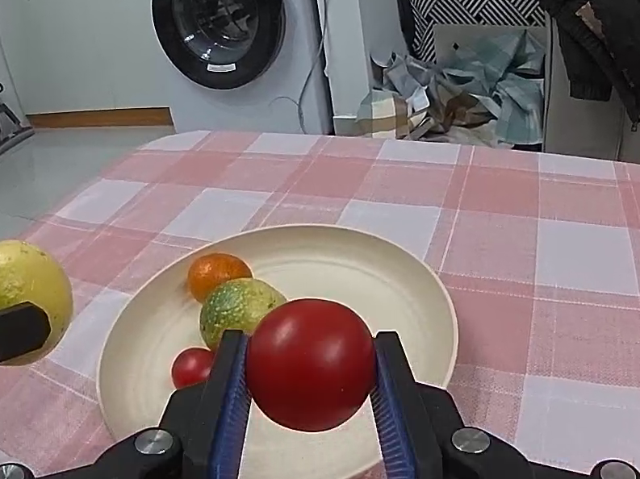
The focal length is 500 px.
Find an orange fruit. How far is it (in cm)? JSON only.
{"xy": [211, 268], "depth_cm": 31.1}
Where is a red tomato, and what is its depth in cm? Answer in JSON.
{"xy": [310, 356], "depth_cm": 10.5}
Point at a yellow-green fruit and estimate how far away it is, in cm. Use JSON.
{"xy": [238, 305], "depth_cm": 26.1}
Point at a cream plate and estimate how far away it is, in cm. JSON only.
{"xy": [341, 265], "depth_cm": 34.2}
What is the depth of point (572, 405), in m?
0.226
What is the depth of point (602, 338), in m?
0.258
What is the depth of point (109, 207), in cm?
48.9
